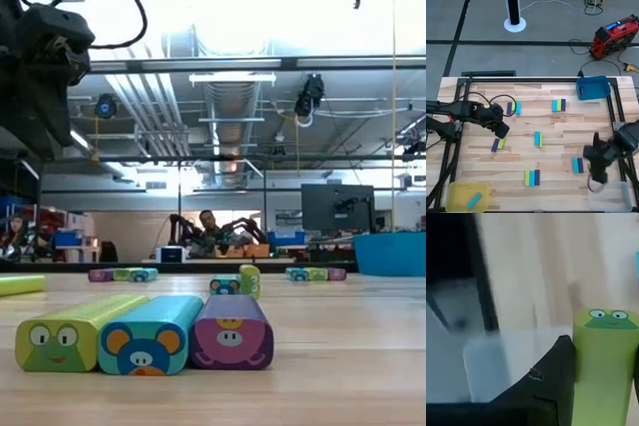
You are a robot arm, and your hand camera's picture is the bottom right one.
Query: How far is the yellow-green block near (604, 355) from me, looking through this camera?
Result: 9.1 centimetres
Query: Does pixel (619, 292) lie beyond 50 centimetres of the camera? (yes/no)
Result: No
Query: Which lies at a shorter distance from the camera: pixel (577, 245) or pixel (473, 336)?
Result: Pixel (577, 245)
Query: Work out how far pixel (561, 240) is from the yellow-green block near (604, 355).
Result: 20.5 centimetres
